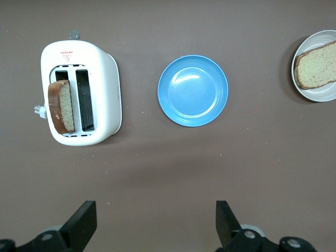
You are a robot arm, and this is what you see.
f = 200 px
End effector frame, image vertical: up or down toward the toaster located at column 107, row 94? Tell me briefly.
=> Camera frame says up.
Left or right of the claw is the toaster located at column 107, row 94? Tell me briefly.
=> left
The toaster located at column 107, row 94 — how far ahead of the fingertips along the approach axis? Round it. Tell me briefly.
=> Roughly 0.29 m ahead of the tips.
